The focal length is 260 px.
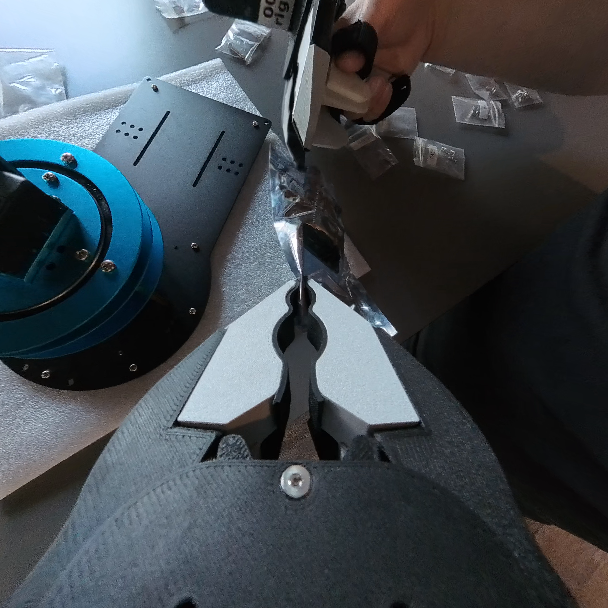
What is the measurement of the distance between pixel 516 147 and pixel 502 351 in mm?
249

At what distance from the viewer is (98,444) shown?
0.586 feet

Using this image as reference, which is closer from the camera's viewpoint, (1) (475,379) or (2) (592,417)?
(2) (592,417)

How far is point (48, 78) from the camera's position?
243mm

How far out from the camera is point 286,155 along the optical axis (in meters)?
0.25

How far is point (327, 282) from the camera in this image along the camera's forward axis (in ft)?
0.52

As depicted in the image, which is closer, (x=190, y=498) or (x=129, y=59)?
(x=190, y=498)

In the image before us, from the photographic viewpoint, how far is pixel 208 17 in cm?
29.2

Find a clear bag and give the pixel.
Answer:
(307, 210)

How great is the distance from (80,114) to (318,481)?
348mm

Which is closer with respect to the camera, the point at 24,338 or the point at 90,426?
the point at 24,338

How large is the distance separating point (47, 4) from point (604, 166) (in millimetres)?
654

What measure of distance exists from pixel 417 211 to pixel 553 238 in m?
0.12

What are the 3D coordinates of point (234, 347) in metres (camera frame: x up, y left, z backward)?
(-0.015, 0.024, -0.088)

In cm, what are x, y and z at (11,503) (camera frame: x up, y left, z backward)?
(-12.9, 18.9, -16.5)

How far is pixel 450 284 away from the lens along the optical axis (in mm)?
246

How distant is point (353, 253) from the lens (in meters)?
0.24

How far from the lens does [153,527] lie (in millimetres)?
44

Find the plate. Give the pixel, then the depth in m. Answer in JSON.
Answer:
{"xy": [184, 171], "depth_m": 0.229}
